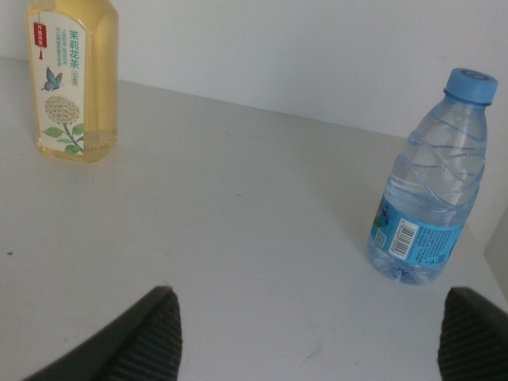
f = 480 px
**Which side of the image, right or left, is farther from the blue cap at [471, 85]?
(A) right
(B) left**
(B)

**Suppose the picture is drawn on a screen starting at its bottom row. Which shows up first, the blue cap at [471, 85] or the bottle at [438, 168]?
(A) the blue cap
(B) the bottle**
(B)

**When handing tools across in bottom-to-top image order, which of the blue cap at [471, 85] or the bottle at [438, 168] passes over last?
(A) the bottle
(B) the blue cap**
(B)

**Suppose a fan blew on the bottle at [438, 168] from the side that faces away from the centre of the picture. Which way would it get pushed, right or left?
(A) right
(B) left**
(B)

**With a single light equally far from each, which of the blue cap at [471, 85] or the bottle at [438, 168] would shade a bigger patch of the surface behind it?
(A) the bottle
(B) the blue cap**
(A)

